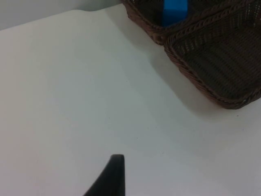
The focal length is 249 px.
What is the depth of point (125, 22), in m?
0.606
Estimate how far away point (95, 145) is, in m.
0.437
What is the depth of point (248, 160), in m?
0.419
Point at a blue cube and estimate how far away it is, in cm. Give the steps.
Position in the image: (175, 11)
Edges: (162, 13), (187, 13)
Span in pixels = 187 - 162 = 25 px
Real span ≈ 5.2 cm
Distance from the camera = focal length * real span / span in pixels = 249 * 5.2 / 25 = 51.8 cm
